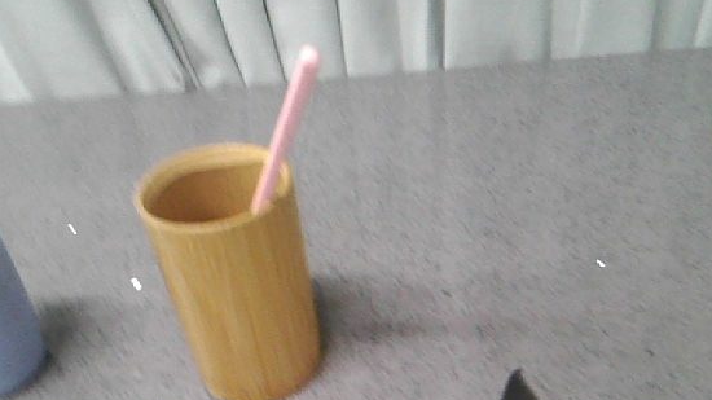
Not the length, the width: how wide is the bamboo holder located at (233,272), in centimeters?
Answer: About 8 cm.
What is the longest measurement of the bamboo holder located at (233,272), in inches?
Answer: Roughly 6 in at its longest.
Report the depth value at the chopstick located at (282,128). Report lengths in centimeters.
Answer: Around 28 cm.
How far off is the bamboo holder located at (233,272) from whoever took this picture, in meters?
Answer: It's roughly 0.32 m from the lens.
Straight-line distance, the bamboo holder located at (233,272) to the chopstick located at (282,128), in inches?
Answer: Around 3 in, point to point.
